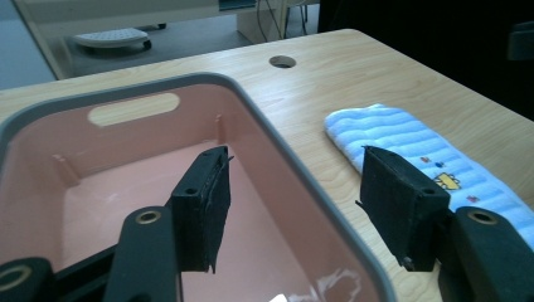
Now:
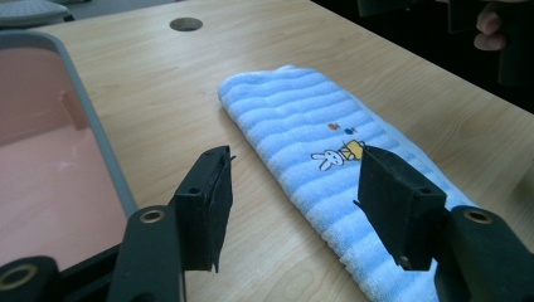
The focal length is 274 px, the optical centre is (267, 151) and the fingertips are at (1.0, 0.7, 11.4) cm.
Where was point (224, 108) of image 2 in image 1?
[330, 137]
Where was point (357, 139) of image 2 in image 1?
[446, 172]
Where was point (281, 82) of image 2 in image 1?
[376, 118]
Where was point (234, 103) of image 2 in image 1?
[342, 134]
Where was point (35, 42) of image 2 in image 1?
[215, 80]
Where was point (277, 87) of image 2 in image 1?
[374, 122]
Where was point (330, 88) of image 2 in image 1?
[418, 126]
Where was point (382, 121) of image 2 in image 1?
[467, 158]
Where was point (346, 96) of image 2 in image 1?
[433, 134]
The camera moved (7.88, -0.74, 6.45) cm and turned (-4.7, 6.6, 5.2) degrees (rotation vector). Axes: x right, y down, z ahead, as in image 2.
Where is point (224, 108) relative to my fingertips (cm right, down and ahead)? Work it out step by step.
Match in image 1: (330, 137)
Lens distortion: small
Corrected for the turn = (330, 137) rotated by (4.7, -6.6, -5.2) degrees = (295, 111)
Parallax in x = 295 − 224 = 71 px
Pixels from centre = 295 − 267 = 28 px
Depth = (focal length × move right − pixels from centre × move ahead) / parallax = (274 × 7.88 − 28 × 6.45) / 71 = (2159.12 − 180.6) / 71 = 1978.52 / 71 = 27.9 cm
Right of the camera = (x − centre x) × depth / focal length = (224 − 267) × 27.9 / 274 = -4.4 cm
Down from the camera = (y − centre y) × depth / focal length = (108 − 151) × 27.9 / 274 = -4.4 cm
Offset = (right, down, depth) − fingertips = (-4.4, -4.4, 27.9) − (1.0, 0.7, 11.4) = (-5.4, -5.1, 16.5) cm
Between the fingers? no
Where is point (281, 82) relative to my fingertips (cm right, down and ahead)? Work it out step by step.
Match in image 1: (376, 118)
Lens distortion: small
Corrected for the turn = (376, 118) rotated by (4.7, -6.6, -5.2) degrees = (338, 88)
Parallax in x = 338 − 281 = 57 px
Pixels from centre = 338 − 267 = 71 px
Depth = (focal length × move right − pixels from centre × move ahead) / parallax = (274 × 7.88 − 71 × 6.45) / 57 = (2159.12 − 457.95) / 57 = 1701.17 / 57 = 29.8 cm
Right of the camera = (x − centre x) × depth / focal length = (281 − 267) × 29.8 / 274 = 1.5 cm
Down from the camera = (y − centre y) × depth / focal length = (82 − 151) × 29.8 / 274 = -7.5 cm
Offset = (right, down, depth) − fingertips = (1.5, -7.5, 29.8) − (1.0, 0.7, 11.4) = (0.5, -8.2, 18.4) cm
Between the fingers? no
